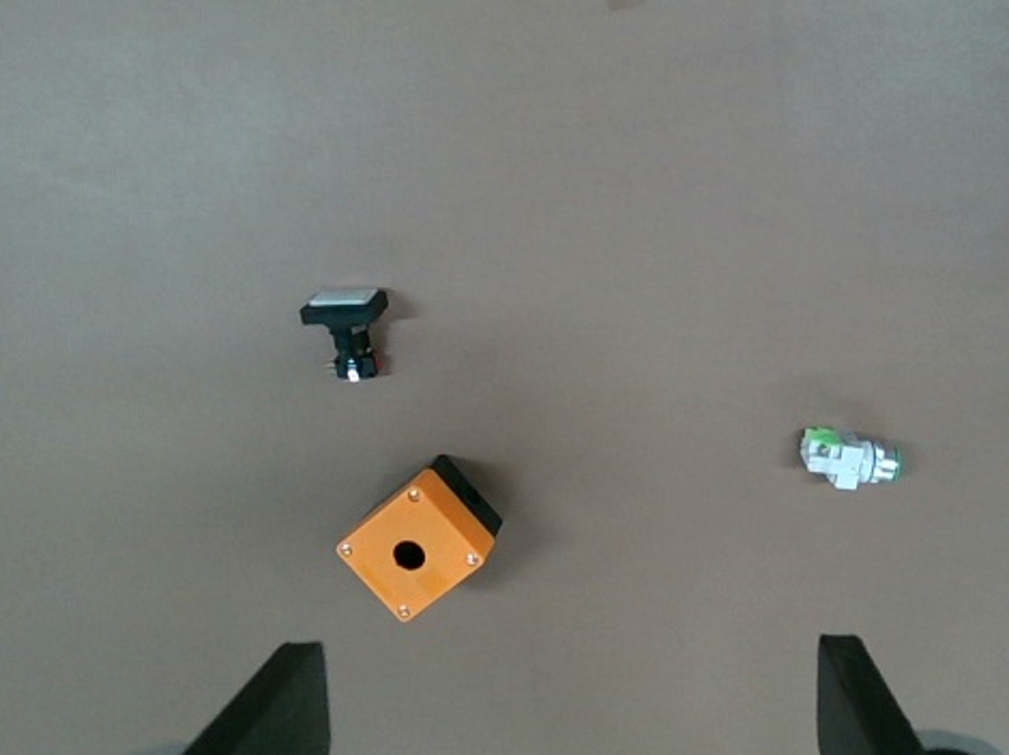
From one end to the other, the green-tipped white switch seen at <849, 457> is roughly 70 millimeters.
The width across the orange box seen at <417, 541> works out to 95 millimeters.
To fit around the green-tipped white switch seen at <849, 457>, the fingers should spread 37 millimeters.
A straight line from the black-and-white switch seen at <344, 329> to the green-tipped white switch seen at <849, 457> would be 348 millimeters long.
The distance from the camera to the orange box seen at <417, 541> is 549 millimeters.
